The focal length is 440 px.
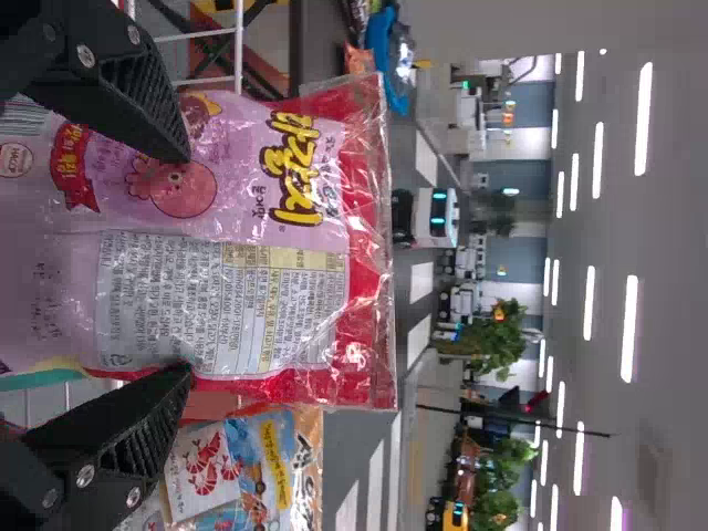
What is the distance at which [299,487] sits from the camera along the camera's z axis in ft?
0.716

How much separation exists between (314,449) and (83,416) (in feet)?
0.470

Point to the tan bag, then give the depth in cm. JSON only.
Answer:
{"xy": [294, 465], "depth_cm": 22.0}

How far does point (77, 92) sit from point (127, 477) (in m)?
0.101

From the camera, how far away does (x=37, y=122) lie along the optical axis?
163 mm

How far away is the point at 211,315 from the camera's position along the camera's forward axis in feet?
0.554

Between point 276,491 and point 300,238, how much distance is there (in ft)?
0.403

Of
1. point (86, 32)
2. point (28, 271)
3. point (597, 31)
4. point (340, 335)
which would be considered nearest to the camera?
point (86, 32)

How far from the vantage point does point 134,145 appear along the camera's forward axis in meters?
0.145

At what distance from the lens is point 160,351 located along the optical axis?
16.4 centimetres

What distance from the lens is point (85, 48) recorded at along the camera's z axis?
0.334 ft

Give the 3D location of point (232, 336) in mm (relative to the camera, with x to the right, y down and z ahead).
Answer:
(-50, 29, 172)

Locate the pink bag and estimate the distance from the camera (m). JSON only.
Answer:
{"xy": [222, 221], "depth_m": 0.176}

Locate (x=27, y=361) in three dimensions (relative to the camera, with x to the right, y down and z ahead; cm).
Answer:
(-12.2, 3.6, 15.9)

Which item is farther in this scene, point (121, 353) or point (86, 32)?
point (121, 353)

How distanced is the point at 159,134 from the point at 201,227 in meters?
0.042

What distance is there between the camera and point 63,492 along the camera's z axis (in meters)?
0.092

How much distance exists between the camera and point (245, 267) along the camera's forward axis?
0.577 feet

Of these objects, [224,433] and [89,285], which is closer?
[89,285]
